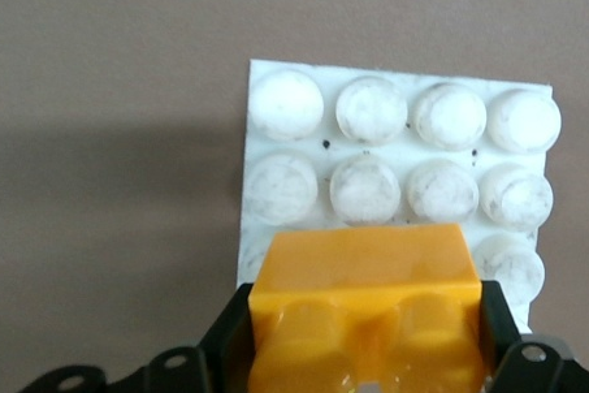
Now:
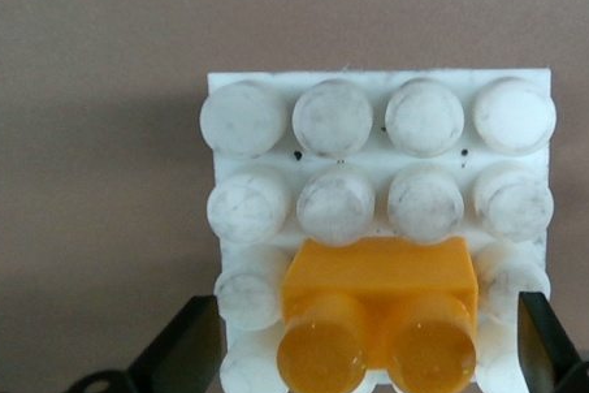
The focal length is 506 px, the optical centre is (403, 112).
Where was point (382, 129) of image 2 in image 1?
[408, 126]
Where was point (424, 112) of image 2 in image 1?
[453, 111]
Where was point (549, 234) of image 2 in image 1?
[543, 229]
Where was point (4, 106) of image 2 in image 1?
out of view
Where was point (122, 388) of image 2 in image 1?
on the gripper
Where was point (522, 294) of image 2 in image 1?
on the gripper
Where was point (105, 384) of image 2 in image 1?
on the gripper
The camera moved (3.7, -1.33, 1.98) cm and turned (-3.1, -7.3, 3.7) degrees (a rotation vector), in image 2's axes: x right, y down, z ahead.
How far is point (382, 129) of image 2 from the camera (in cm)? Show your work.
Same point in image 1: (408, 126)
Lens distortion: small
Corrected for the turn = (408, 126) rotated by (3.1, 7.3, -3.7) degrees = (473, 96)
Disparity in x = 473 - 382 = 91 px
Pixels from centre = 473 - 403 = 70 px
Depth = (focal length * move right - pixels from centre * move ahead) / disparity = (506 * 3.7 - 70 * 1.98) / 91 = (1872.2 - 138.6) / 91 = 1733.6 / 91 = 19.1 cm
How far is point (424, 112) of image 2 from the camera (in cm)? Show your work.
Same point in image 1: (453, 111)
Lens distortion: small
Corrected for the turn = (453, 111) rotated by (3.1, 7.3, -3.7) degrees = (518, 78)
Disparity in x = 518 - 424 = 94 px
Pixels from centre = 518 - 403 = 115 px
Depth = (focal length * move right - pixels from centre * move ahead) / disparity = (506 * 3.7 - 115 * 1.98) / 94 = (1872.2 - 227.7) / 94 = 1644.5 / 94 = 17.5 cm
